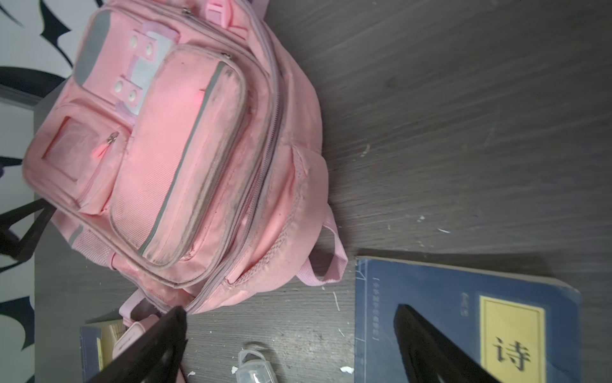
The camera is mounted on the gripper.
Input: After a horizontal flip of the picture, which one should I tell a viewer is the leftmost, the blue book located at x=508, y=317 or the pink strap located at x=334, y=273?
Output: the blue book
Input: Would it be a mistake to describe the pink strap located at x=334, y=273 as being to the left of the blue book located at x=508, y=317 in this photo?
Output: no
